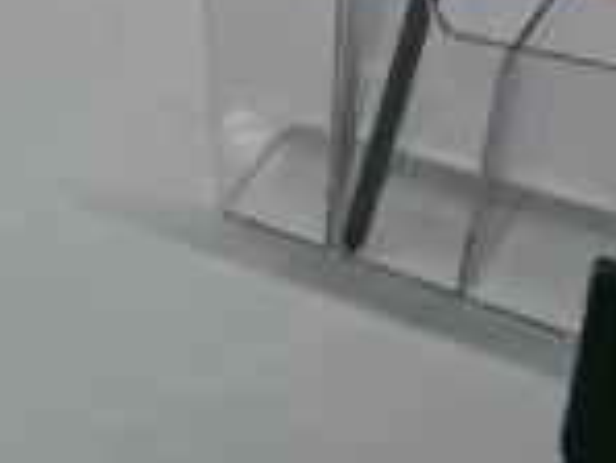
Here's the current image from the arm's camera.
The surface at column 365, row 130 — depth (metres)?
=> It's about 0.253 metres away.
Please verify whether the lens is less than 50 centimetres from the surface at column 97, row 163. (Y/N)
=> Y.
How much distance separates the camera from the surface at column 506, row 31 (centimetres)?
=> It's roughly 28.4 centimetres from the lens.
